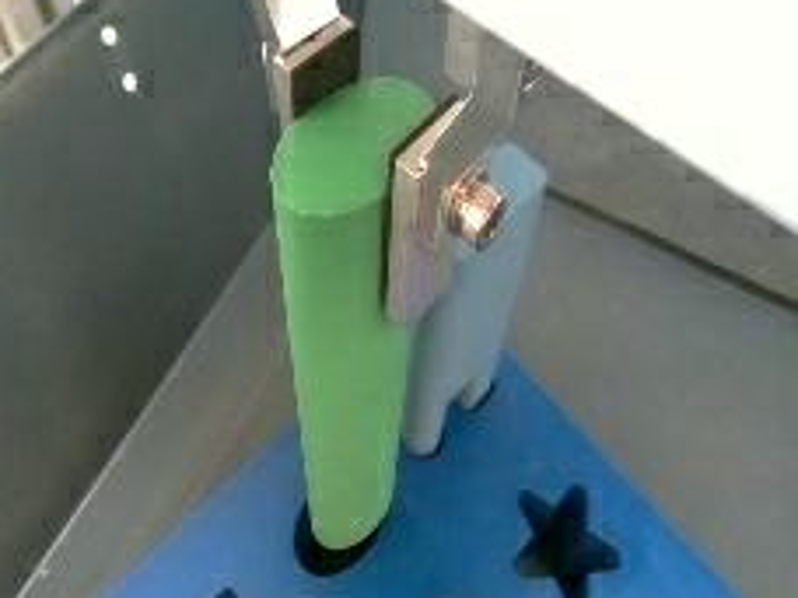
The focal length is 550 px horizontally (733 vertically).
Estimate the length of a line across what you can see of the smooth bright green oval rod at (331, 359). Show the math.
Real size ≈ 14.3 cm
Opposite edges: (315, 532), (357, 86)
Apparent size = √((357 - 315)² + (532 - 86)²) = 448 px
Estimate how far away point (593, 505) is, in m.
0.244
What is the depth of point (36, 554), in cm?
28.6
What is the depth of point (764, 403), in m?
0.322
